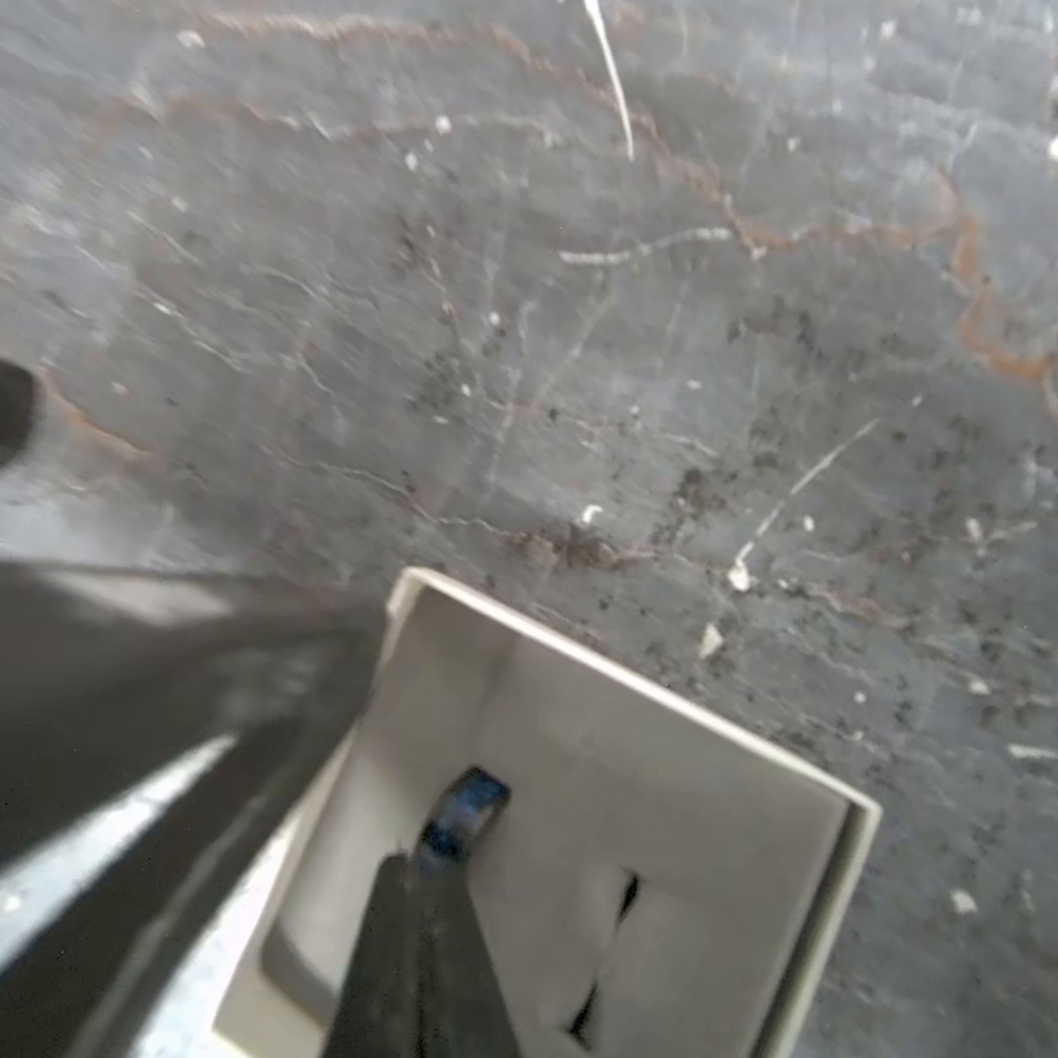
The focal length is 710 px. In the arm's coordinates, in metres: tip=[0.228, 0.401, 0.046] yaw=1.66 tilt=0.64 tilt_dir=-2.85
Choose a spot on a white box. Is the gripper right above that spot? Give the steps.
White box: at (669, 860)
Going straight down, the gripper lands at: (456, 836)
Offset right in the image ≈ 0.035 m
Offset up in the image ≈ -0.003 m
Image right, in the arm's axes = (cos(yaw), sin(yaw)) = (cos(1.66), sin(1.66)) = (-0.089, 0.996)
Image up, in the arm's axes = (-sin(yaw), cos(yaw)) = (-0.996, -0.089)
Move = offset right * image right + offset up * image up = 0.035 * (-0.089, 0.996) + (-0.003) * (-0.996, -0.089) = (0.000, 0.035) m
Target = tip + move = (0.228, 0.401) + (0.000, 0.035) = (0.228, 0.436) m
Length of the move = sqrt(0.000^2 + 0.035^2) = 0.035 m
Lined up (within 0.02 m)? 0.035 >= 0.02, so no
